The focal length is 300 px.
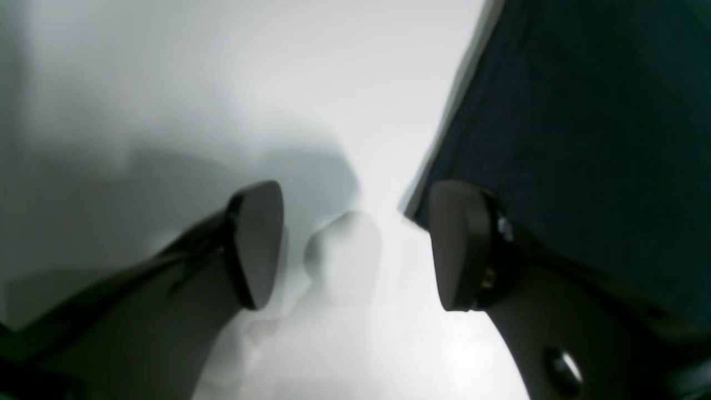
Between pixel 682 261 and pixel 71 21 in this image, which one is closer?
pixel 71 21

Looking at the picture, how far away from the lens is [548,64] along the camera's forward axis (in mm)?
207

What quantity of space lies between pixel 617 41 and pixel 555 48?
0.057 metres

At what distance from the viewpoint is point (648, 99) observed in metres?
0.221

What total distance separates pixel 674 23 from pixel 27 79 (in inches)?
16.85

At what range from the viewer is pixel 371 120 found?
178 millimetres

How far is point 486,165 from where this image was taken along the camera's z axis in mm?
192

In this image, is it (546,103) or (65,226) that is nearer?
(65,226)

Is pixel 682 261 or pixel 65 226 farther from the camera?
pixel 682 261

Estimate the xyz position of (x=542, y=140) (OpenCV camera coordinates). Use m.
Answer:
(0.122, -0.042, 0.203)

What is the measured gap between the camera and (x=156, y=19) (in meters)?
0.154

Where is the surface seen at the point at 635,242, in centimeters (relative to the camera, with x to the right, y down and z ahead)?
(19.3, 2.8, 21.0)

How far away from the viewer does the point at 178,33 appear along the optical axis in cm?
15.6

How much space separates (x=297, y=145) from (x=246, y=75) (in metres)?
0.046

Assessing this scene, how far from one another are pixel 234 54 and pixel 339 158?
0.257 feet

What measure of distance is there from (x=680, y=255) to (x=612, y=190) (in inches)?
2.89

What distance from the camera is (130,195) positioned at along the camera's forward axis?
141 mm

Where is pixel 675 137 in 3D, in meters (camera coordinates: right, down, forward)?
(0.236, -0.049, 0.223)

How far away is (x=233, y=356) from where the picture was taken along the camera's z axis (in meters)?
0.152

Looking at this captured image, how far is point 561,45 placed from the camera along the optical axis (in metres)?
0.210

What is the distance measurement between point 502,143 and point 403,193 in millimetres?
77
